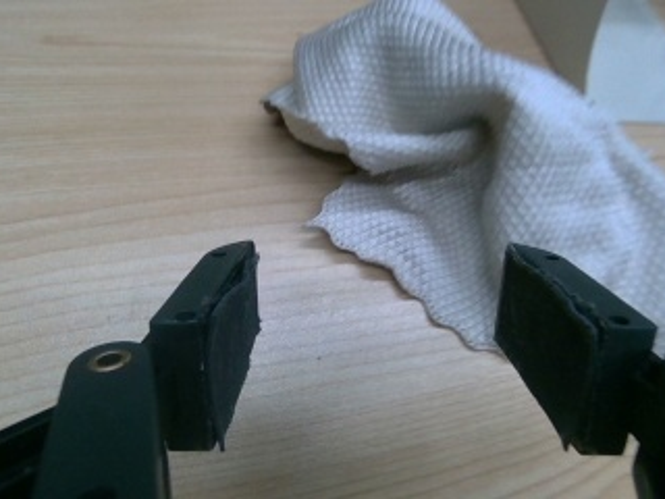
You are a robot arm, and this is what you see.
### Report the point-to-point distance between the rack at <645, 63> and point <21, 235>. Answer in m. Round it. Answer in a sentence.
The Euclidean distance from the rack at <645, 63> to point <21, 235> measures 0.31 meters.

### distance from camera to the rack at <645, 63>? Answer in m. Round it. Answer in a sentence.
From the viewpoint of this photo, the rack at <645, 63> is 0.24 meters away.

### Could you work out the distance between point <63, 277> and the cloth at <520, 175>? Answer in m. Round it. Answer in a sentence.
Taking depth into account, point <63, 277> and the cloth at <520, 175> are 0.15 meters apart.

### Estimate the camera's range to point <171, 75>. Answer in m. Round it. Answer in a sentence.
From the viewpoint of this photo, point <171, 75> is 0.20 meters away.

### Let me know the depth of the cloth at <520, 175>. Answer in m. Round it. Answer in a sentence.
The range from the camera to the cloth at <520, 175> is 0.14 meters.

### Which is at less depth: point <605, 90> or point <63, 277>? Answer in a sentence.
In the depth comparison of point <605, 90> and point <63, 277>, the closer one is point <63, 277>.

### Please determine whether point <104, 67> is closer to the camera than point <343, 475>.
No.

